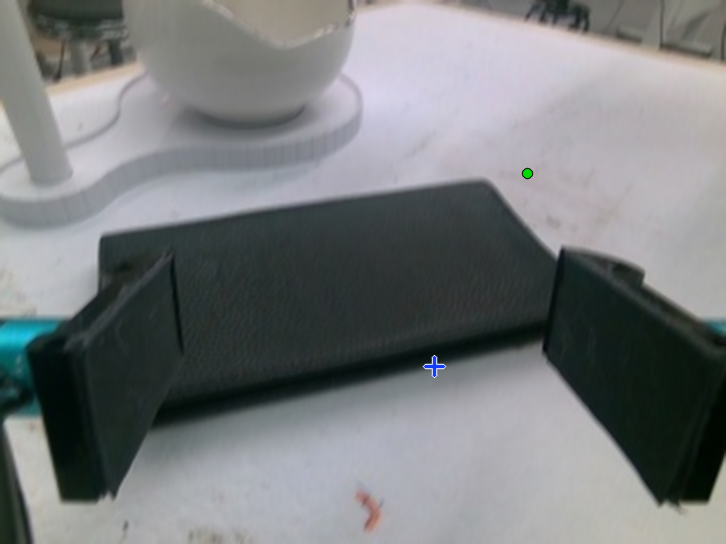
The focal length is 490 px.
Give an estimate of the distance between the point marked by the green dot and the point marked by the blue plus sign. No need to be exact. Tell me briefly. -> 18 centimetres
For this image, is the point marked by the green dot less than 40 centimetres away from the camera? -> Yep.
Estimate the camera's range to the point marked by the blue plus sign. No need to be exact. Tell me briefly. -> Roughly 19 centimetres.
